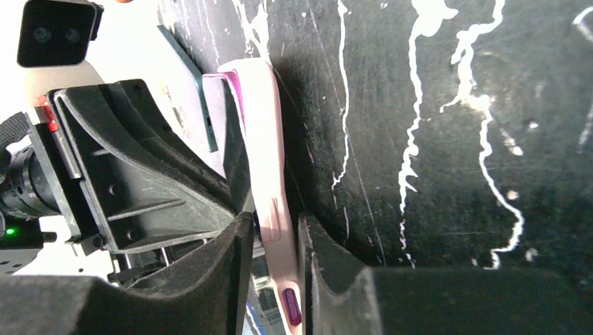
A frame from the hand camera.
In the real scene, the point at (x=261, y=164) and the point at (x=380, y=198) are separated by 5.5 cm, point to point.
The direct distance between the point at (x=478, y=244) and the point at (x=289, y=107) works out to 8.7 cm.
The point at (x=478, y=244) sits 7.1 cm from the camera.
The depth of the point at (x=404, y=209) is 8.9 cm.
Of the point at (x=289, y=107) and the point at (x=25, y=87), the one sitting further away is the point at (x=25, y=87).
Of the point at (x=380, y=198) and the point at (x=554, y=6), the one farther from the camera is the point at (x=380, y=198).
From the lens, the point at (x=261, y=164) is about 13.6 cm away.
